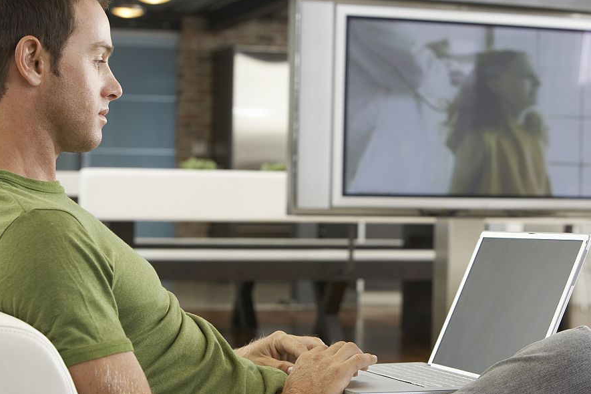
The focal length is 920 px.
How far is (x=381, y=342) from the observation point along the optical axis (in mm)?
4647

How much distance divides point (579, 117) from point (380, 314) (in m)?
3.34

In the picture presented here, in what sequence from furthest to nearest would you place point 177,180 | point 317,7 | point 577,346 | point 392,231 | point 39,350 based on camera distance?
point 392,231 → point 177,180 → point 317,7 → point 577,346 → point 39,350

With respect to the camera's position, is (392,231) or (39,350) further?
(392,231)

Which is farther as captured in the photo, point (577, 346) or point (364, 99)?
point (364, 99)

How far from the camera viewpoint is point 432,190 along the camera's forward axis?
113 inches

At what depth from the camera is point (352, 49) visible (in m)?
2.75

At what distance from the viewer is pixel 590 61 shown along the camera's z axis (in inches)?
116

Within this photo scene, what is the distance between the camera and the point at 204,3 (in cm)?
858

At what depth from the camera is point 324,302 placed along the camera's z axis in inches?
188

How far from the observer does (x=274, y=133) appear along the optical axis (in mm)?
8374

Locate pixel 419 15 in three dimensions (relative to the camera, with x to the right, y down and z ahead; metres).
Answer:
(0.38, -0.55, 2.79)

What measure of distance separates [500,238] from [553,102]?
1381 millimetres

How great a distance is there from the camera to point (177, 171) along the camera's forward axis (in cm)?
402

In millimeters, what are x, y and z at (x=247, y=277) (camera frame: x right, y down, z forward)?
(-228, 382, 4344)

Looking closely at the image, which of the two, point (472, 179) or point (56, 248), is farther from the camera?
point (472, 179)

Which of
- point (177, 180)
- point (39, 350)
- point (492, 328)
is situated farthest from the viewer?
point (177, 180)

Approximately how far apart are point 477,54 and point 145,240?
83.9 inches

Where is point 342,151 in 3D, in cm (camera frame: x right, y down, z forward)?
(14, -14, 274)

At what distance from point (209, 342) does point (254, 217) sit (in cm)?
278

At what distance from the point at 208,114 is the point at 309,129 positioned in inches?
258

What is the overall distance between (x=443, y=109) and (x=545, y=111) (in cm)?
35

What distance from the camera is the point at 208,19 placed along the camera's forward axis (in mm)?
9092
